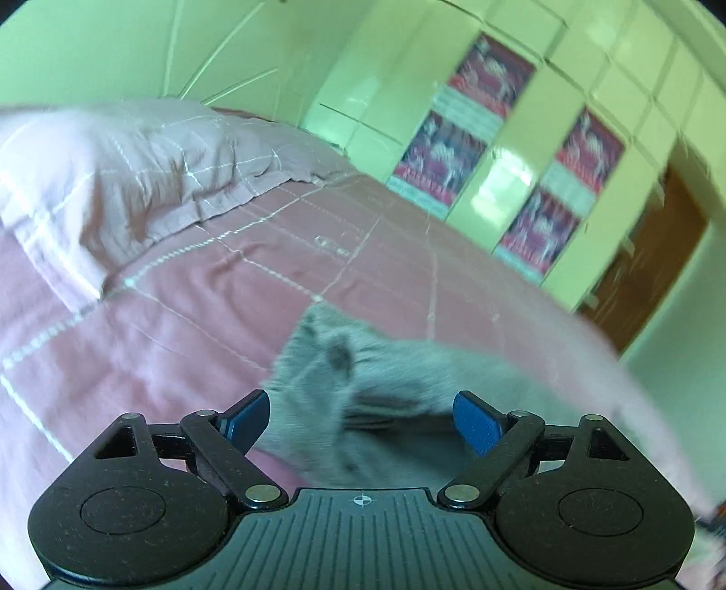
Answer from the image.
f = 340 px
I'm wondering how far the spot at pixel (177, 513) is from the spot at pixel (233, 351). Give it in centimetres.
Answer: About 19.4 cm apart.
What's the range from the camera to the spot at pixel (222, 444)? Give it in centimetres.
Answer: Its depth is about 7.9 cm.
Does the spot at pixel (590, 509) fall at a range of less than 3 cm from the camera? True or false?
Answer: false
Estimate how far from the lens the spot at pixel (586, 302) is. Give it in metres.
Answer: Estimated at 2.221 m.
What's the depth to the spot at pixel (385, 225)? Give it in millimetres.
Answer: 719 mm from the camera.
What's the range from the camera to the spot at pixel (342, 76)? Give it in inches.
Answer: Estimated at 58.8 in.
